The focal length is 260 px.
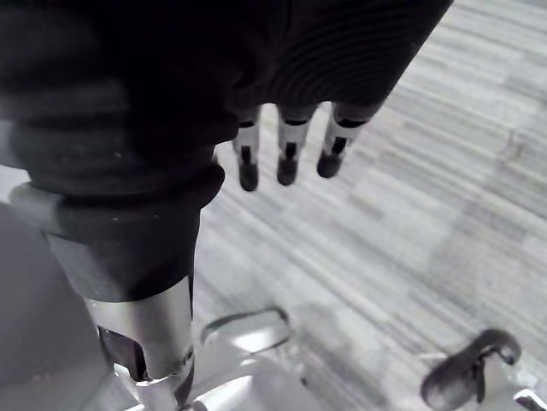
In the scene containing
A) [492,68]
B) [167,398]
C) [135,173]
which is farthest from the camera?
[492,68]

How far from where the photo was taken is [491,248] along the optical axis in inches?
19.92

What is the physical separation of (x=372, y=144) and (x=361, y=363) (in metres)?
0.495

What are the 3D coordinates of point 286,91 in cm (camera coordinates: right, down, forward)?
(0.6, -3.9, 8.1)

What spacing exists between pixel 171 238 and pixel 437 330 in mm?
611

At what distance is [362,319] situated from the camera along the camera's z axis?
0.558m

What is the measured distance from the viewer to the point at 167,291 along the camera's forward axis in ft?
0.235

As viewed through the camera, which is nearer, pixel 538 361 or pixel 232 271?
pixel 538 361

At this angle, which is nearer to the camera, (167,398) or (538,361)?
(167,398)

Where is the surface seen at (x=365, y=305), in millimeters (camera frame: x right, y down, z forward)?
(213, 194, 562)

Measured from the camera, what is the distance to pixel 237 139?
129mm

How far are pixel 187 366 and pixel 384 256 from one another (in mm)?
558

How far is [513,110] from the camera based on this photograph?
549 millimetres

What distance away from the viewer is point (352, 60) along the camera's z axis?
71 mm

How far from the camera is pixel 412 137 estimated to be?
60.6 centimetres

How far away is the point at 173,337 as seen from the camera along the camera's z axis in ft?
0.267

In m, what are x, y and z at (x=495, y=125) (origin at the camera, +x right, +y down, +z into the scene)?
(0.491, -0.193, 0.554)

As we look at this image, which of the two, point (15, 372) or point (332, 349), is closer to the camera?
point (15, 372)

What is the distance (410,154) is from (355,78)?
2.006ft

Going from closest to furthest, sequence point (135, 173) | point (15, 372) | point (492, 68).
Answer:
point (135, 173) < point (15, 372) < point (492, 68)

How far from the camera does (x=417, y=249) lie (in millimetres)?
550

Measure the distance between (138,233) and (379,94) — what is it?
88 millimetres

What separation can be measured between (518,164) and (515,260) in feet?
0.642
